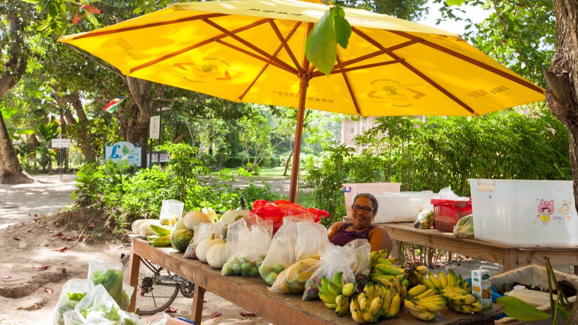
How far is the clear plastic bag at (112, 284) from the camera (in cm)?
282.2
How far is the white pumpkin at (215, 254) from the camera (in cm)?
283.0
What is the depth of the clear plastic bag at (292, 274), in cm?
232.6
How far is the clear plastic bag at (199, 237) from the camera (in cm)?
312.1
